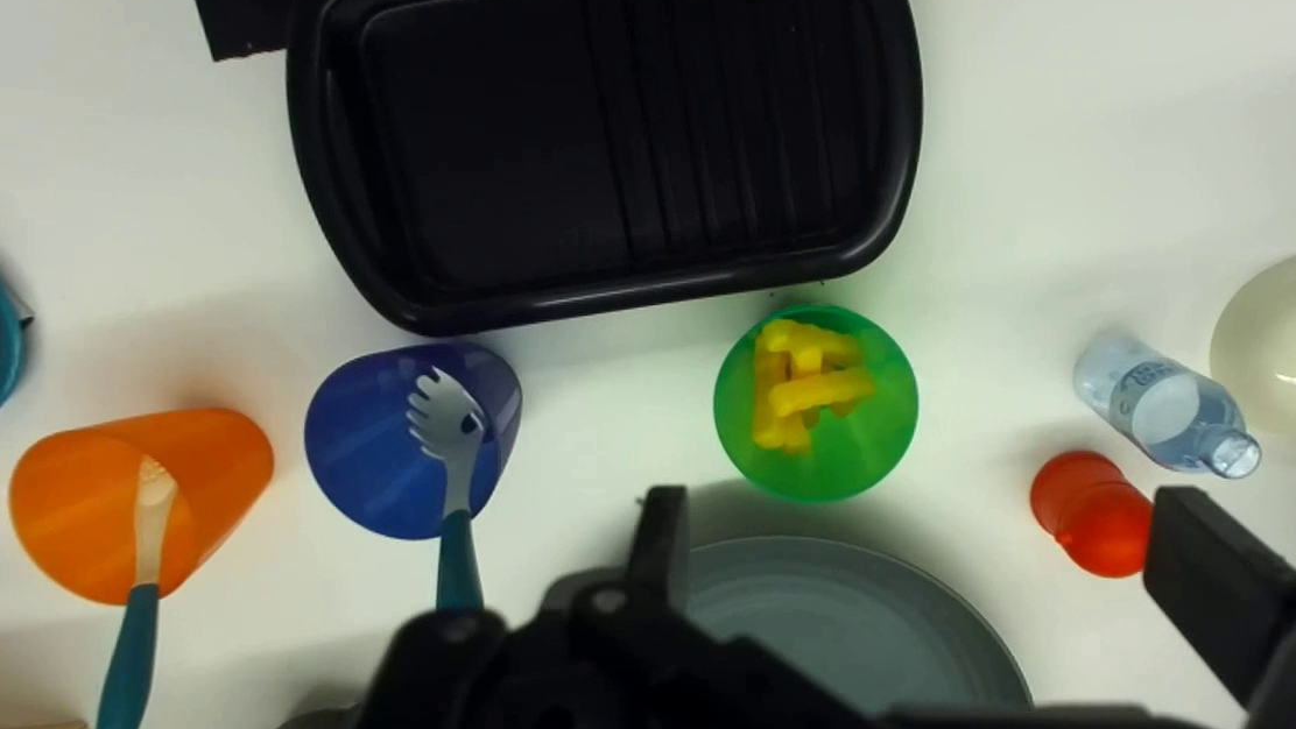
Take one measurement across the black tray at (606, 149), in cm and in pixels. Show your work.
Physical span ≈ 25.4 cm
Edge pixels: (297, 160), (915, 160)
Apparent span = 915 - 297 = 618 px
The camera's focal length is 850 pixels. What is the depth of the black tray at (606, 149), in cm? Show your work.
Depth = focal length * physical span / apparent span = 850 * 25.4 / 618 = 34.9 cm
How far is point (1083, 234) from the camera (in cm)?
37.9
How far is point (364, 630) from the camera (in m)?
0.45
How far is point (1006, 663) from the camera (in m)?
0.41
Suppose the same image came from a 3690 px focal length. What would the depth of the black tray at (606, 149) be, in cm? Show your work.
Depth = focal length * physical span / apparent span = 3690 * 25.4 / 618 = 151.7 cm
